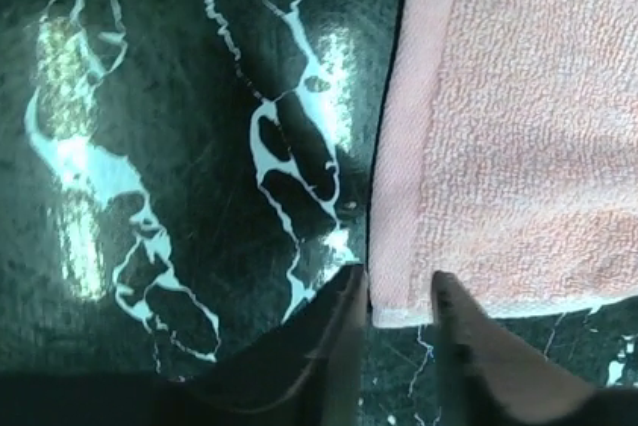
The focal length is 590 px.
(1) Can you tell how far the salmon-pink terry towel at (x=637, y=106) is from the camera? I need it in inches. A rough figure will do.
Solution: 8
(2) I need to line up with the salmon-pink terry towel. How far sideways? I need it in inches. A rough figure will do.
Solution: right by 3
